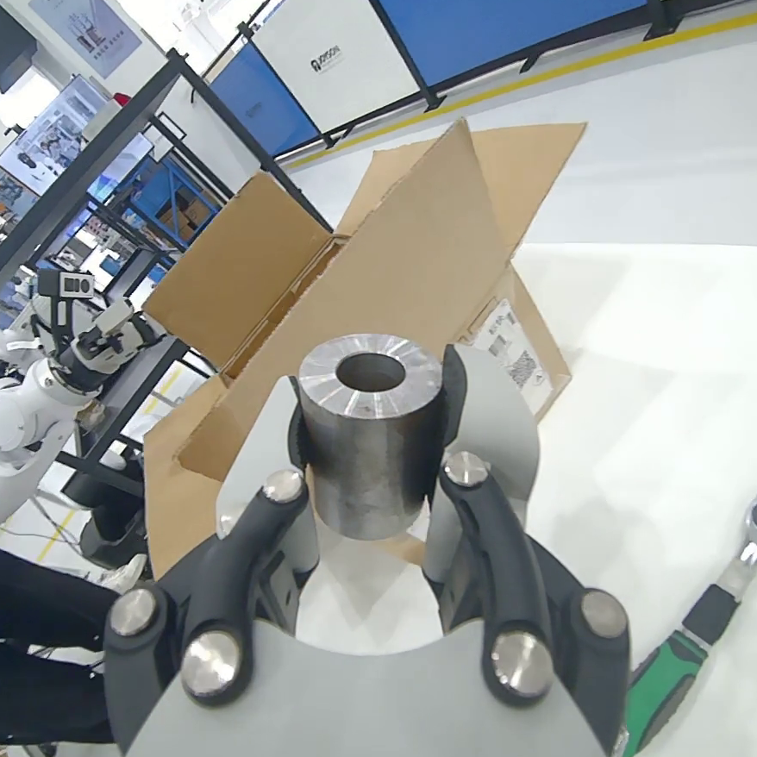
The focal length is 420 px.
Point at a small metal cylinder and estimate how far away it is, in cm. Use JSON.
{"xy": [397, 457], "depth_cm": 10.4}
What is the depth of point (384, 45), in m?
2.607
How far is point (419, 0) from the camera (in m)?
2.248
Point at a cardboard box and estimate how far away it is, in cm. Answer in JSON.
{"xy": [416, 261], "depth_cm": 24.9}
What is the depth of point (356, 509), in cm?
11.4
